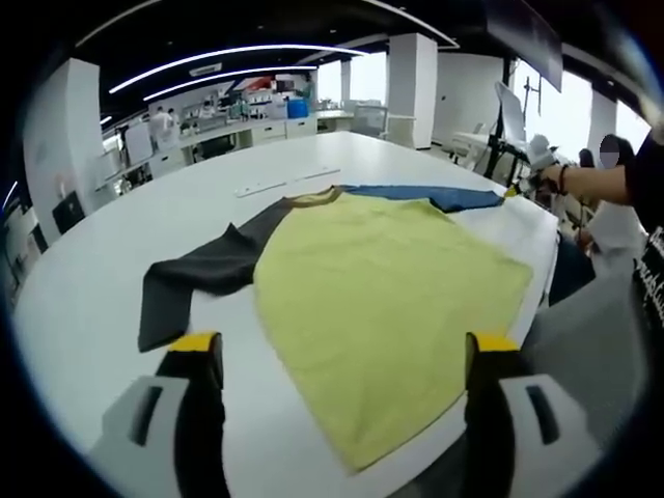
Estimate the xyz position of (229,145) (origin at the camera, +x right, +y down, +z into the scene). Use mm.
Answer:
(-1634, -1430, 2684)

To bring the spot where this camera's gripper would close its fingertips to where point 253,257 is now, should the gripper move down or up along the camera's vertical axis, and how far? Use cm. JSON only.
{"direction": "up", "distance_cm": 3.0}

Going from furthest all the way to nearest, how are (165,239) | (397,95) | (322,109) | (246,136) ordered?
(322,109), (397,95), (246,136), (165,239)

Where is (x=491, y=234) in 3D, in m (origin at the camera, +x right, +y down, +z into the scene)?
(0.293, -0.016, 0.356)

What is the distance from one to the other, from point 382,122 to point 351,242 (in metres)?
2.670

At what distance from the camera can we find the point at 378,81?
450.6 cm

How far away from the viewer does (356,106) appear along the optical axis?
2572mm

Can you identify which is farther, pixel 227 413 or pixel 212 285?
pixel 212 285

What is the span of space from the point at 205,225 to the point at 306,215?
21.3 cm

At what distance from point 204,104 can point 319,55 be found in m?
3.737

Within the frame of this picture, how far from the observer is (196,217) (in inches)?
16.24

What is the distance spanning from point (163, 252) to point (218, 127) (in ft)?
11.158

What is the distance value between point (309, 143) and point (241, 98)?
5.735m

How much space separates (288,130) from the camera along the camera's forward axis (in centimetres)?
221.0

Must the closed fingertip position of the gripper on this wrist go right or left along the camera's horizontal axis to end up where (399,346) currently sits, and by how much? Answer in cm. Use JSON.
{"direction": "right", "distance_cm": 6.2}

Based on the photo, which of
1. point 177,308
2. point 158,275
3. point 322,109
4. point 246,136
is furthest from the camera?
point 322,109

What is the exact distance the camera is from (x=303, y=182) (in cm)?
54.1

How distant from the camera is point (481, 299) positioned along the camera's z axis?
239 millimetres

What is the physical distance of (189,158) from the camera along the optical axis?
1.949 m

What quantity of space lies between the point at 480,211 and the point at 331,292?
0.402m

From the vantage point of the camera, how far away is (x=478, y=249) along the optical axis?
0.320m

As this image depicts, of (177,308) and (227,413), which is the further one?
(177,308)

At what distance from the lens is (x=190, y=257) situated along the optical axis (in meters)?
0.288

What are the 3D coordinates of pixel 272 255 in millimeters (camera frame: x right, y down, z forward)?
(-99, 18, 305)

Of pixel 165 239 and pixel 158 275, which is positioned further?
pixel 165 239

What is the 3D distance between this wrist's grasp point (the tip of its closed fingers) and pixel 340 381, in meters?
0.089

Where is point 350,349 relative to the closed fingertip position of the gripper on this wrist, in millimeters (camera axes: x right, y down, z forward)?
(11, 54, 74)
